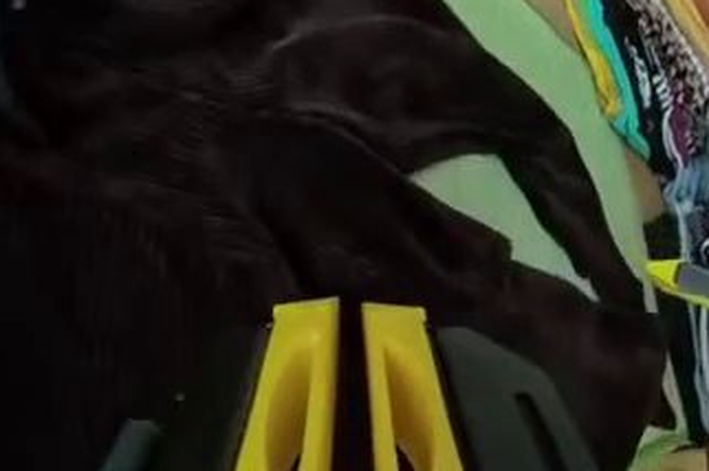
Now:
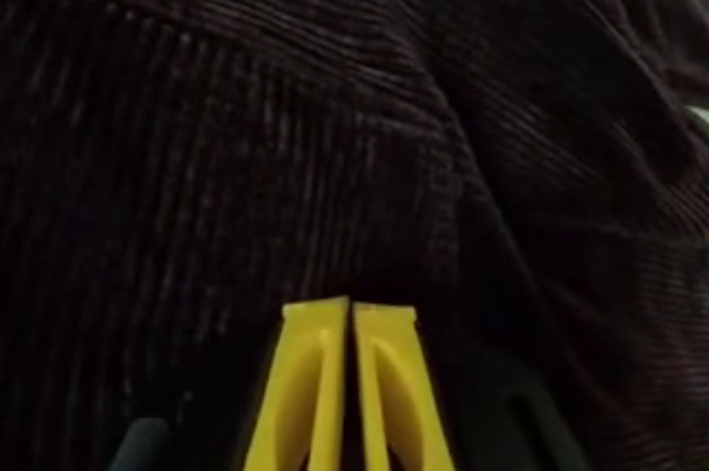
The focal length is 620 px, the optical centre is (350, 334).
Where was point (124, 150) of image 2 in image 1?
[65, 280]
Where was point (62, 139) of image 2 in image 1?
[28, 273]
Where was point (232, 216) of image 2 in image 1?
[133, 320]
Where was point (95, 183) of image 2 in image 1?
[49, 300]
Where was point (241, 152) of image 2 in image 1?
[135, 279]
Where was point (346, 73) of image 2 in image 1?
[199, 223]
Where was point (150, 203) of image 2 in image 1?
[83, 312]
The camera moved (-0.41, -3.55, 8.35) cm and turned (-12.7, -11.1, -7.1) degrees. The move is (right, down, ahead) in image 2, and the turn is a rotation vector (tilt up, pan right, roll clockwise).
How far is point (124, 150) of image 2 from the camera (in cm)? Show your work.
In image 1: (65, 280)
Lens distortion: too large to triangulate
Estimated depth ≈ 13.2 cm
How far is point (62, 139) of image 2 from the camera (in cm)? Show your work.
In image 1: (28, 273)
Lens distortion: too large to triangulate
Estimated depth ≈ 12.3 cm
